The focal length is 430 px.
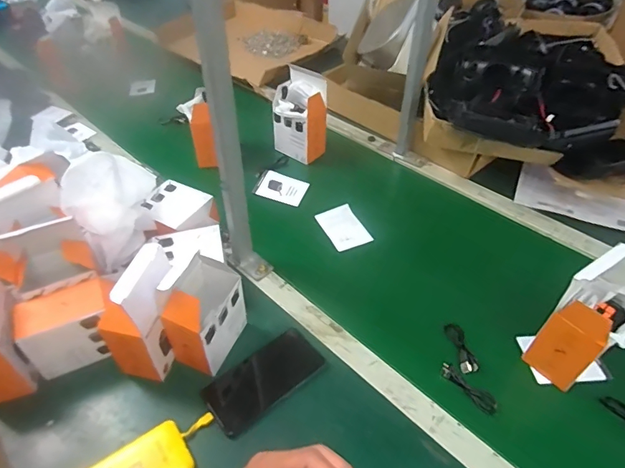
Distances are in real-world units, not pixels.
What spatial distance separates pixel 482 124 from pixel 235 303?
499 millimetres

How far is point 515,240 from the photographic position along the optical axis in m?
0.783

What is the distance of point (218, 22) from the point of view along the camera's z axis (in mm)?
466

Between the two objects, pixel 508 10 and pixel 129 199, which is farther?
pixel 508 10

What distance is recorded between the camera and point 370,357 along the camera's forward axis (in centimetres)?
60.1

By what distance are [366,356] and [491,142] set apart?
0.448 m

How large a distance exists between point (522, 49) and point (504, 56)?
3.6 cm

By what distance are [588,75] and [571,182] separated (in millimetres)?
270

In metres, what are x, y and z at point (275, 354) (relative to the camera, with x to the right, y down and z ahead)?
(-0.053, 0.168, 0.598)

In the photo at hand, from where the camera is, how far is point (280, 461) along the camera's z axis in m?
0.370

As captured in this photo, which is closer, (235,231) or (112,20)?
(235,231)

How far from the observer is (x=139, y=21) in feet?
5.975

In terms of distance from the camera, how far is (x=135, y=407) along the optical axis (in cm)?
53.2

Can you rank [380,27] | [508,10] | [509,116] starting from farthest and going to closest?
[508,10]
[380,27]
[509,116]

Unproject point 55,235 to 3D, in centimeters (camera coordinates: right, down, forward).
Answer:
(-33.8, 0.1, 53.9)

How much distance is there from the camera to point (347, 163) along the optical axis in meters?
0.918

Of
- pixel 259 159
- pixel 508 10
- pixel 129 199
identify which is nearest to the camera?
pixel 129 199

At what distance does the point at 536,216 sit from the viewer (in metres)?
0.805

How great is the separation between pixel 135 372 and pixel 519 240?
2.145 feet

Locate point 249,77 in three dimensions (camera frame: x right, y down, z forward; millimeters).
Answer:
(-178, -440, 1202)

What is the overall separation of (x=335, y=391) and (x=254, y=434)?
0.116 meters

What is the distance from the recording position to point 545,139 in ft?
2.470

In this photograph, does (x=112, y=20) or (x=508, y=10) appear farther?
(x=508, y=10)
